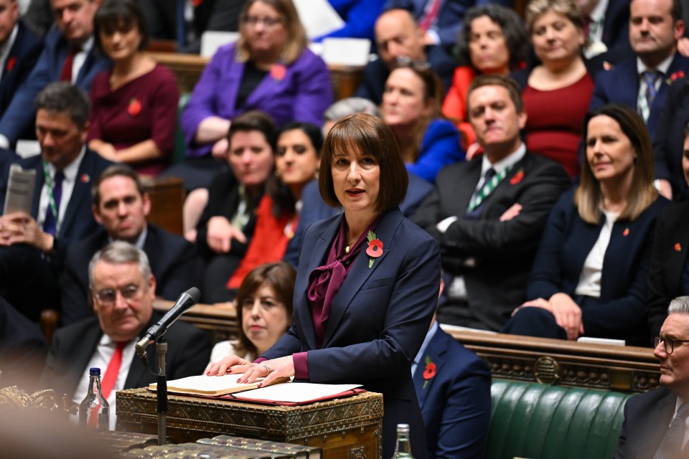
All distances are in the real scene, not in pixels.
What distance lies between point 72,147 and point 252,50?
1689 mm

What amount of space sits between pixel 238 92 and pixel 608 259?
4.18 meters

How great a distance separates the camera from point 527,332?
7809mm

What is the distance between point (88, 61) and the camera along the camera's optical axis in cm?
1252

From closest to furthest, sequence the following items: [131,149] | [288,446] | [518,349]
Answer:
[288,446] → [518,349] → [131,149]

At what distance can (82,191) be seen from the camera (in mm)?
10273

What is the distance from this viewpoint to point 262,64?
464 inches

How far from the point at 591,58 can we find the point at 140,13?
288 centimetres

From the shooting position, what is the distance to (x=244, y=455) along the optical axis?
3.89 m

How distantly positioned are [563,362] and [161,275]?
264cm

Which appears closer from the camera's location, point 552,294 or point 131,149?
point 552,294

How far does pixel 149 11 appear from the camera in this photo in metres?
14.8

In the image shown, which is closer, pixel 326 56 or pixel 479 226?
pixel 479 226

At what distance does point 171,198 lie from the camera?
10.9 meters

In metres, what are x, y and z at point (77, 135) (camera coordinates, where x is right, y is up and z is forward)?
(-1.29, 0.45, 10.35)

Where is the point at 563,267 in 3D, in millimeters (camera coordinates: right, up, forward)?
(852, -146, 8367)

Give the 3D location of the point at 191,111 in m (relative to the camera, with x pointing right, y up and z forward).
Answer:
(-0.85, 0.66, 11.99)

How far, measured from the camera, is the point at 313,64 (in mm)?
11578

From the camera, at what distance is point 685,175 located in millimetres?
7645

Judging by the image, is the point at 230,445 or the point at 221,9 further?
the point at 221,9

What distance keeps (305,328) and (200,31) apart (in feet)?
31.9

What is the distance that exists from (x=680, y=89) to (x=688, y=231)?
145 cm

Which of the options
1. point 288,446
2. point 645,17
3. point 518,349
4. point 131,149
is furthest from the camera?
point 131,149
